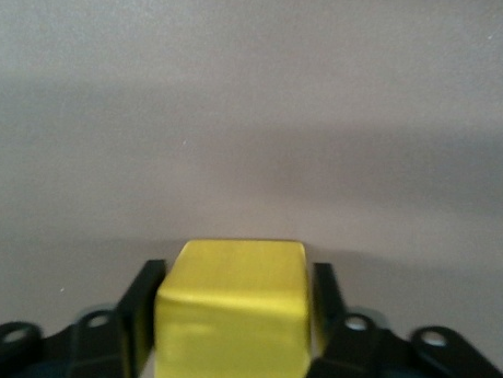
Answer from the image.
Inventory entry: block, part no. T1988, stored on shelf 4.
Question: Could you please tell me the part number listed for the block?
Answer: Part no. T1988

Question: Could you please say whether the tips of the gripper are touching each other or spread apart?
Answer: The tips of the gripper are spread apart.

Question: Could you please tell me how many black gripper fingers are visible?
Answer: There are two black gripper fingers visible.

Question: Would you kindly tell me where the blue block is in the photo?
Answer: The block is yellow, not blue; it's at the bottom centre.

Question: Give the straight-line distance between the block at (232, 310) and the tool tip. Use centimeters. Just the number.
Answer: 3.0

